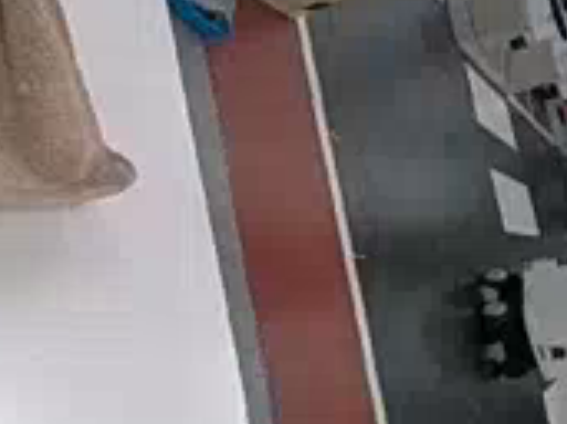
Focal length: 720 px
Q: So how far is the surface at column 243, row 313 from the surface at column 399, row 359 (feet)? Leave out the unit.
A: 4.4
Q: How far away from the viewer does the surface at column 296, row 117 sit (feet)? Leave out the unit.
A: 9.2
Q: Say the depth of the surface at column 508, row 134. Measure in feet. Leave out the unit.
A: 26.0
